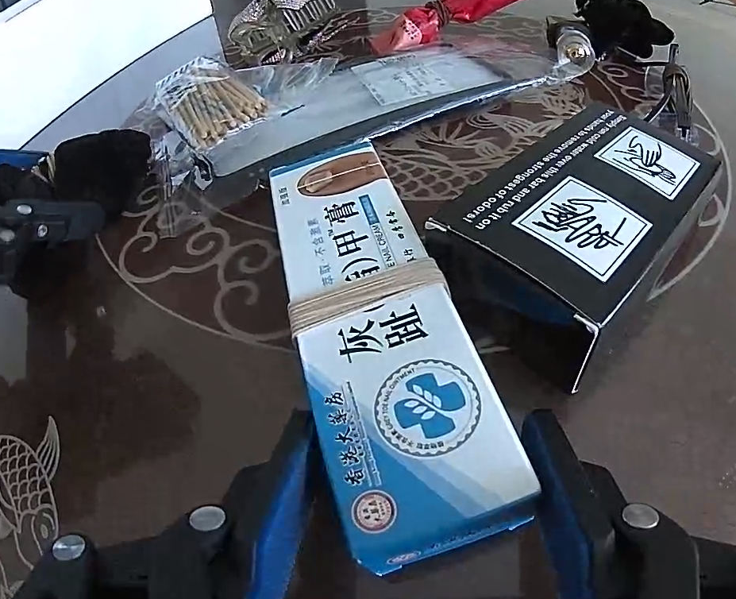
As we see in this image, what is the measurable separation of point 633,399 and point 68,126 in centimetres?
40.8

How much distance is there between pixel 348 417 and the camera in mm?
108

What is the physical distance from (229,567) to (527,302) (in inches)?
3.82

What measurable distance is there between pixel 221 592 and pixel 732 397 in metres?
0.149

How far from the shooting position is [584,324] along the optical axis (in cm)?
11.0

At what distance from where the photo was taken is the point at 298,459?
9.8 cm

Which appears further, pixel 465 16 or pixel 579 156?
pixel 465 16

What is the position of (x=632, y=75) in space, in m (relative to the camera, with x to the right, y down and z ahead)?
(0.164, -0.144, 0.254)

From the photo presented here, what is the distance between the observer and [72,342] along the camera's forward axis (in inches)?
6.83

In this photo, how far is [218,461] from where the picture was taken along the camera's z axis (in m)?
0.135

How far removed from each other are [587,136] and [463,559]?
142 mm

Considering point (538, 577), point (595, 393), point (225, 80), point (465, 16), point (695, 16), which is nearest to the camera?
point (538, 577)

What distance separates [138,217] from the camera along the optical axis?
21.8cm

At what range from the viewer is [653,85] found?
9.58 inches

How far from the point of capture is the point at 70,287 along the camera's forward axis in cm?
19.5

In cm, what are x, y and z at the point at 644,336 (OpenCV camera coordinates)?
(8.9, 1.2, 14.0)

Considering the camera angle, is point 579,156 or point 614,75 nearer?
point 579,156

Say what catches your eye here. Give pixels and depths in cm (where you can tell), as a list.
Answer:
- rubber band (369, 295)
- black carton (579, 229): 12.6 cm
- red wrapped packet (458, 7): 27.8 cm
